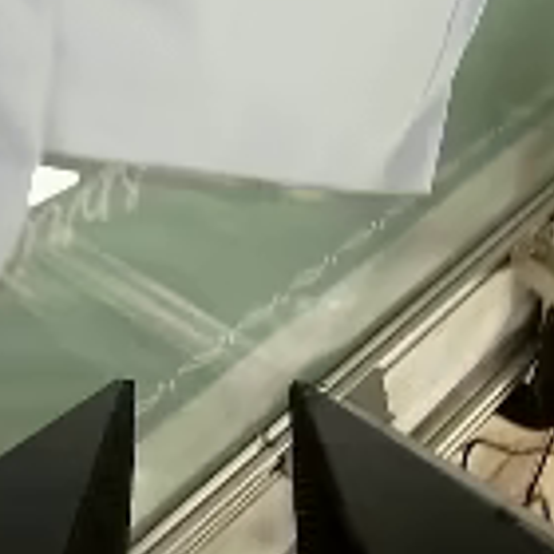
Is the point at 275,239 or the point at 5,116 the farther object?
the point at 275,239

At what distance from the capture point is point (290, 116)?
0.40 meters

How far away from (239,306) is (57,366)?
0.321 ft

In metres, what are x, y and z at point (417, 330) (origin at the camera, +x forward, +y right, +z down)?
(0.542, 0.079, 0.030)

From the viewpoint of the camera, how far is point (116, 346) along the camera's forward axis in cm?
36.7

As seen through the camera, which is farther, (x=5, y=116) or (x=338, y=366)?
(x=338, y=366)

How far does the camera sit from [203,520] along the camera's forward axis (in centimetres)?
45.3

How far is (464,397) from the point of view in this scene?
0.65 meters

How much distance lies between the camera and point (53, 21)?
291 millimetres

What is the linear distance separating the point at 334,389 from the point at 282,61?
0.618 feet

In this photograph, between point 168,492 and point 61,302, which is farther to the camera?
point 168,492

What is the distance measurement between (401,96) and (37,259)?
20.9 cm

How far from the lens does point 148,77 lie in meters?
0.33

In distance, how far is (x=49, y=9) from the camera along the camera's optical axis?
0.29 metres

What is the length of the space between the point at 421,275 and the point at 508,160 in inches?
3.57

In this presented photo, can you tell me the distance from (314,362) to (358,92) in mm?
140

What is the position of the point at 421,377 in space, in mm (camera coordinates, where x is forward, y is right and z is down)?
(584, 88, 61)

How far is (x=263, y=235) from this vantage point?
412 mm

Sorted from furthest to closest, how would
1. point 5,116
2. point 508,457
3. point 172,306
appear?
point 508,457
point 172,306
point 5,116

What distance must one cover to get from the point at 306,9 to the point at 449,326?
0.26 metres

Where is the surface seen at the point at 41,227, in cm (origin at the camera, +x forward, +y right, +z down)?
(31.7, -7.9, -1.7)

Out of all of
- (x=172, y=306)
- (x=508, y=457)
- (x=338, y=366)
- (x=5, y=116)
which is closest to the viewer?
(x=5, y=116)

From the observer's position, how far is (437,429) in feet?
2.08
